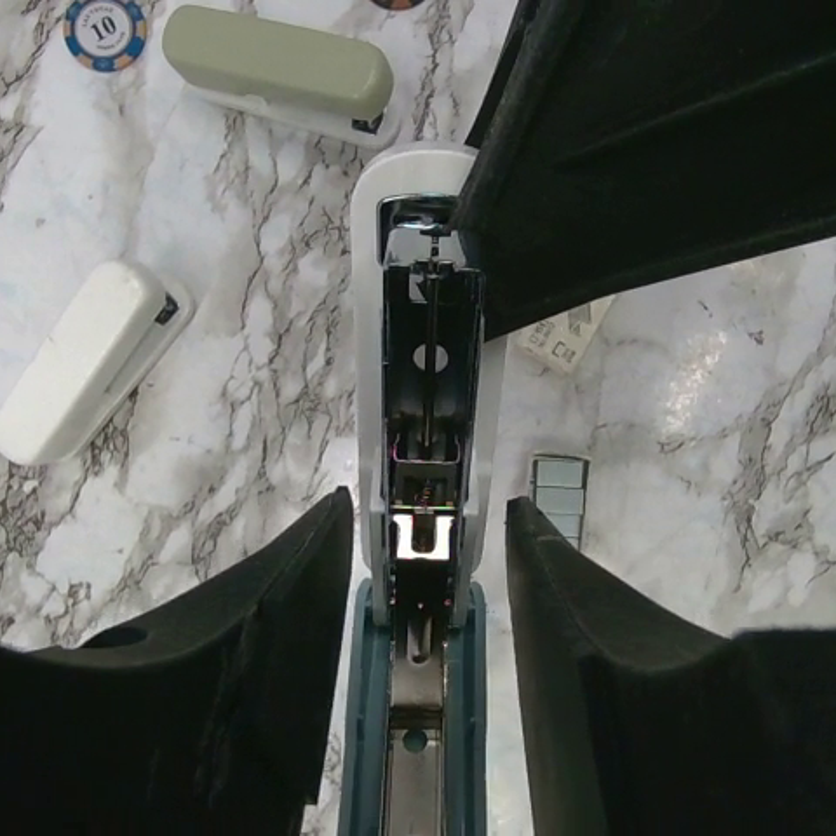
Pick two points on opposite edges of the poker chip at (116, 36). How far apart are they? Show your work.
Real size ≈ 3.9 cm
Endpoints: (65, 36), (145, 36)
Size in the image = 145 − 65 = 80 px
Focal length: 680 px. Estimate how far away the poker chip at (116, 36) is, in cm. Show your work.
Depth = focal length × real size ÷ size in the image = 680 × 3.9 ÷ 80 = 33.1 cm
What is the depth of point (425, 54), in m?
0.335
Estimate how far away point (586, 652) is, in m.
0.067
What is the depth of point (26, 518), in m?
0.335
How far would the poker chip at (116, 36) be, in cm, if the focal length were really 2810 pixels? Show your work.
Depth = focal length × real size ÷ size in the image = 2810 × 3.9 ÷ 80 = 137.0 cm
